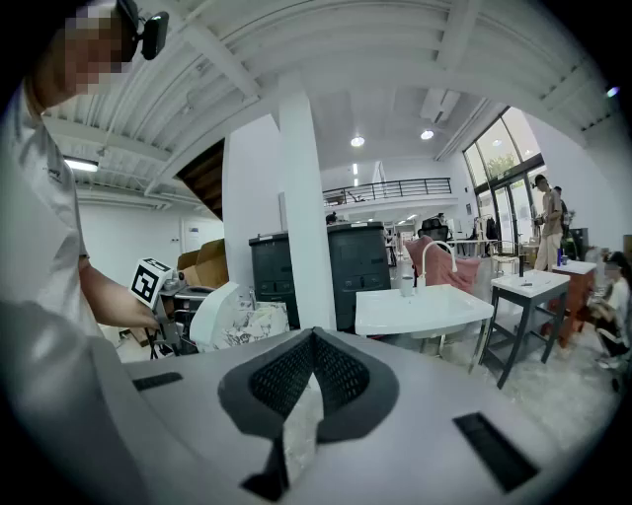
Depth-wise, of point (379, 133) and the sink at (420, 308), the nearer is the sink at (420, 308).
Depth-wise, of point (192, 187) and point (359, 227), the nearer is point (359, 227).
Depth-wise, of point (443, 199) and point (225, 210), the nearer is point (225, 210).
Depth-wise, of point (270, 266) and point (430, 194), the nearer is point (270, 266).
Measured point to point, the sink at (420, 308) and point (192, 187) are 344 centimetres apart.
